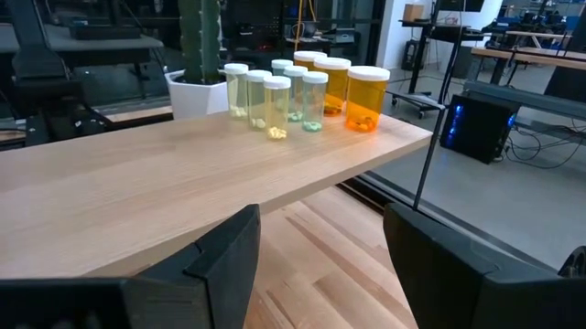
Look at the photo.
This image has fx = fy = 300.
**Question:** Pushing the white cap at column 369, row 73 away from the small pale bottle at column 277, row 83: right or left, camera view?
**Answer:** right

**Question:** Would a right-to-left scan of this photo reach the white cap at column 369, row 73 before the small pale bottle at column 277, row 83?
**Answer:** yes

